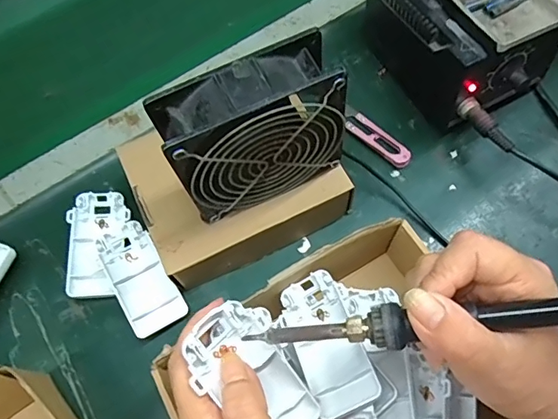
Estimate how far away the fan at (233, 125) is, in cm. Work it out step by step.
Opposite edges: (163, 153), (347, 73)
True span: about 14.0 cm
Span in the image = sqrt((347 - 163)^2 + (153 - 73)^2) = 201 px
Focal length: about 480 px
Depth = focal length * true span / span in the image = 480 * 14.0 / 201 = 33.4 cm
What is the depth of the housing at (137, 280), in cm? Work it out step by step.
Opposite edges: (113, 229), (165, 327)
True span: about 9.3 cm
Span in the image = sqrt((165 - 113)^2 + (327 - 229)^2) = 111 px
Depth = focal length * true span / span in the image = 480 * 9.3 / 111 = 40.2 cm
